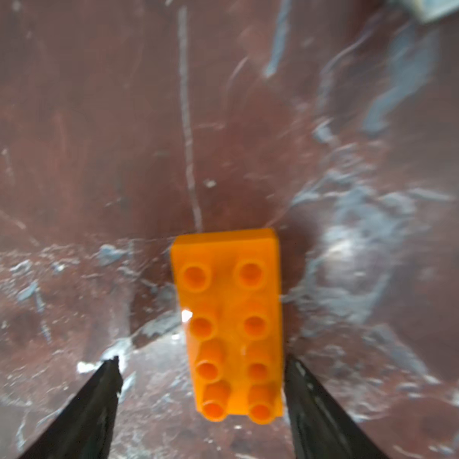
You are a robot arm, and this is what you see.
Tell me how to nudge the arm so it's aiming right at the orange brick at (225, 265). 0.3 in to the right and 1.7 in up in the tool frame.
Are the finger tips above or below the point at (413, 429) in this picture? In the picture, the finger tips are above the point at (413, 429).
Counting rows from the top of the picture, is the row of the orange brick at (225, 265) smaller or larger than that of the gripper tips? The row number is smaller for the orange brick at (225, 265).
